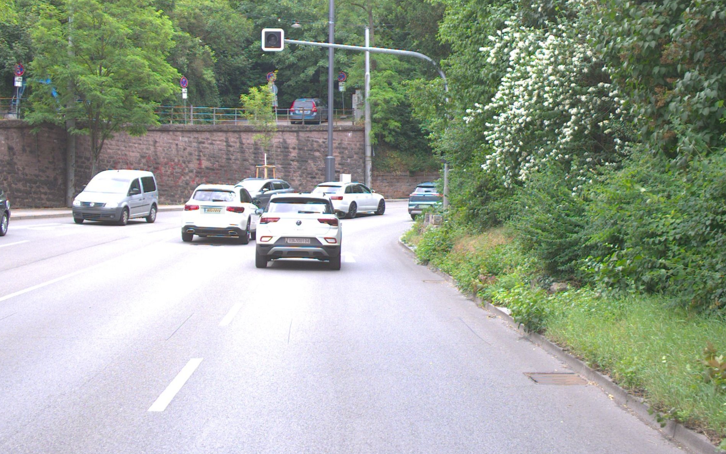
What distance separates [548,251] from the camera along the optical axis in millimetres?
18264

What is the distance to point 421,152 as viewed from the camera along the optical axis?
75279 mm

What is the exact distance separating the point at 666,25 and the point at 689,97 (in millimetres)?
1048

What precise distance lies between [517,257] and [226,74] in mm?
57145

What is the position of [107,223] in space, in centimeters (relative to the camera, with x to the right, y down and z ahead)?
(-850, -13, 4382)

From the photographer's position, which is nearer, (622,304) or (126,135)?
(622,304)

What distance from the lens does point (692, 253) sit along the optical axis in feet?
41.3

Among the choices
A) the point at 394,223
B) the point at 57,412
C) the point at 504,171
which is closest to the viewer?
the point at 57,412

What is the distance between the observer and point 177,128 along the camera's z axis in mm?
62432

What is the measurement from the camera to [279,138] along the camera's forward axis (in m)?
64.7

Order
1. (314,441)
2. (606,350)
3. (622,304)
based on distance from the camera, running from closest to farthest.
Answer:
(314,441) < (606,350) < (622,304)

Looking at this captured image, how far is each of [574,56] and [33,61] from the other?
49.9m

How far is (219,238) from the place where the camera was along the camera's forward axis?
3821 centimetres

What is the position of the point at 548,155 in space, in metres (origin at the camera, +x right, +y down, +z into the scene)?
(2.92, -1.12, 20.74)

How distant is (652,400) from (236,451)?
3.32m

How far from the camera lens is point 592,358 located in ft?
39.3

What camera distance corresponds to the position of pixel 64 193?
55.1 meters

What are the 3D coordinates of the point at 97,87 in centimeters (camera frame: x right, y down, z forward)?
(-1042, -542, 5153)

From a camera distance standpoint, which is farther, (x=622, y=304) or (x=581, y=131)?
(x=581, y=131)

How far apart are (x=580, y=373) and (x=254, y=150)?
55.5 meters

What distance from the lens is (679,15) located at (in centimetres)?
1463

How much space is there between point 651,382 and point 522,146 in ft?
38.2

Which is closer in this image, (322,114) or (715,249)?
(715,249)
